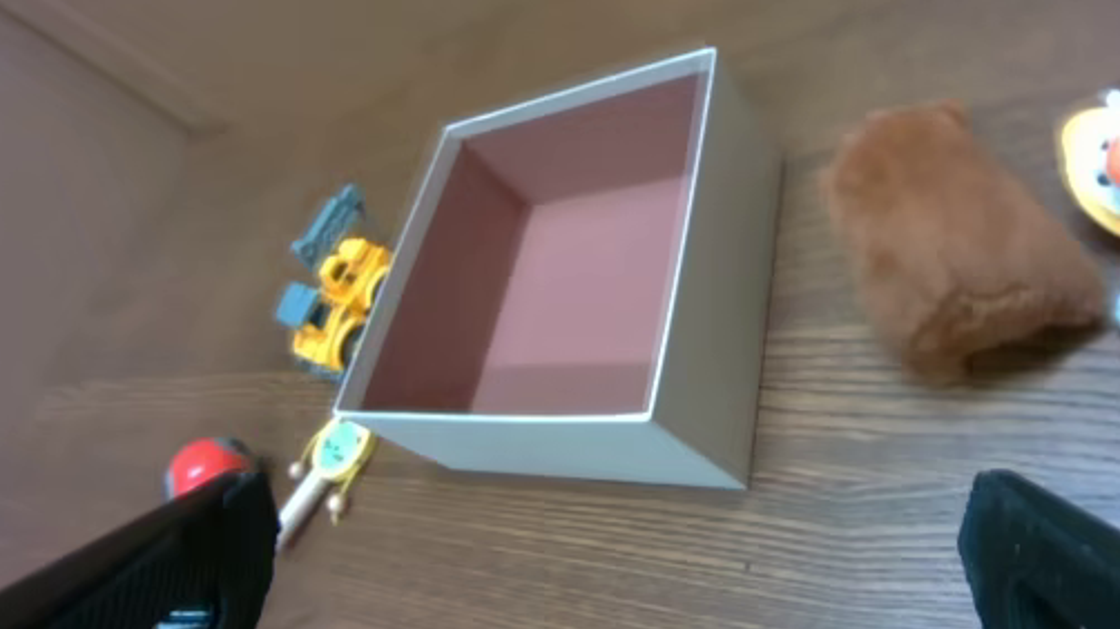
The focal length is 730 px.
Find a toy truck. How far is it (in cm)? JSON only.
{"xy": [326, 308], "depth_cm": 50.2}
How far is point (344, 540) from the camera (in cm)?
44.3
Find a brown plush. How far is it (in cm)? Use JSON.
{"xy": [976, 273], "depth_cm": 25.2}
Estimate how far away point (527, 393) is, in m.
0.43
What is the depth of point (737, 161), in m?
0.36
